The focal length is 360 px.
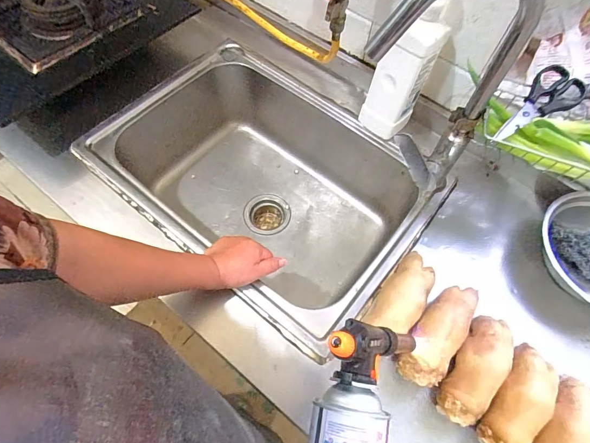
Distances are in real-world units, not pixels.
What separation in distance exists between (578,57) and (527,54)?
75mm

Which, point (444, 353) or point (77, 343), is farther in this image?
point (444, 353)

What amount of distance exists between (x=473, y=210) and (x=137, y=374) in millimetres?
670

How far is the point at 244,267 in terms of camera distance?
522mm

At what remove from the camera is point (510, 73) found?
0.63m

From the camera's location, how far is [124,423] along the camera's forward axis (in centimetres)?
19.6

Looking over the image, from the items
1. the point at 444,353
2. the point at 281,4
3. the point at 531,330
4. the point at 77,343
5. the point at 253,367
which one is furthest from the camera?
the point at 281,4

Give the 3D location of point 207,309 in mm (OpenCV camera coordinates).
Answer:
(-134, 135, 548)

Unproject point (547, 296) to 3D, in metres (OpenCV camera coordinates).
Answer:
(0.435, 0.130, 0.611)

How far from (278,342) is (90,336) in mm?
355

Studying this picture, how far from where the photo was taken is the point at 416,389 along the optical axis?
0.51 meters

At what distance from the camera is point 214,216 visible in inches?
32.91

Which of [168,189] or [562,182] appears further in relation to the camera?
[168,189]

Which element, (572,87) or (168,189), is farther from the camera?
(168,189)

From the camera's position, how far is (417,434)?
486mm

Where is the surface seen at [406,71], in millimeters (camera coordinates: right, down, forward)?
(186, -249, 593)

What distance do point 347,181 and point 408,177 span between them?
16.7 cm

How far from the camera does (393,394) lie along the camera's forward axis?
503 millimetres

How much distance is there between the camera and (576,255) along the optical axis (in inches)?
22.25

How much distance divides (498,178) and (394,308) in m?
0.37

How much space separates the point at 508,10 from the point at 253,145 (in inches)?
23.08

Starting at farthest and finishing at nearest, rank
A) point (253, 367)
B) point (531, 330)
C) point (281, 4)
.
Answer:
point (281, 4) → point (531, 330) → point (253, 367)

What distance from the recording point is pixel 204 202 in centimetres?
84.5
